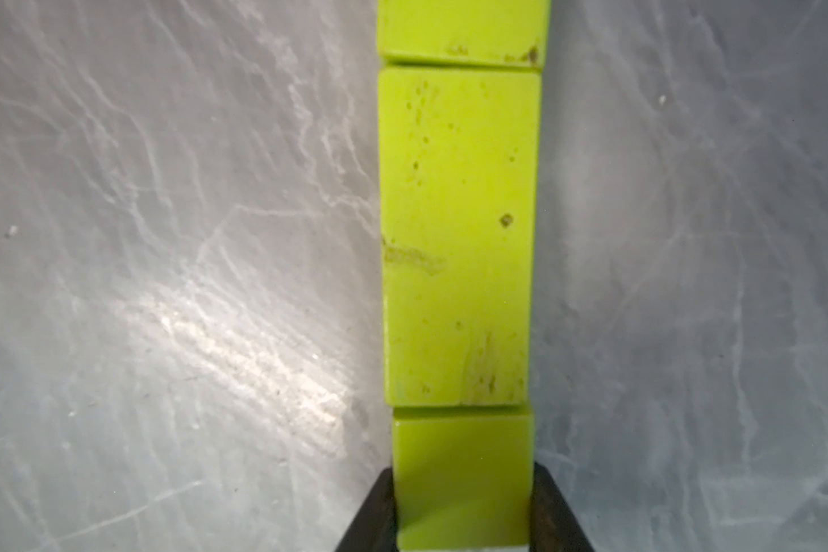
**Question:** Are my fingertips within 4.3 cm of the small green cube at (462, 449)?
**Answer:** Yes.

